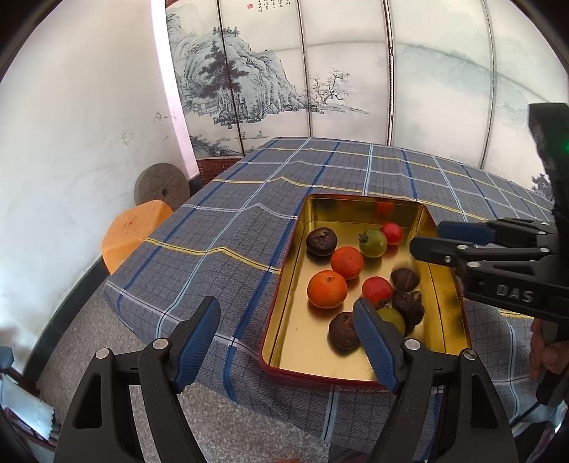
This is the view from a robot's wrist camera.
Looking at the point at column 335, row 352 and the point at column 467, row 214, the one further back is the point at column 467, row 214.
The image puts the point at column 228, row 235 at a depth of 30.4 centimetres.
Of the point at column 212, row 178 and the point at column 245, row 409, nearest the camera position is the point at column 245, row 409.
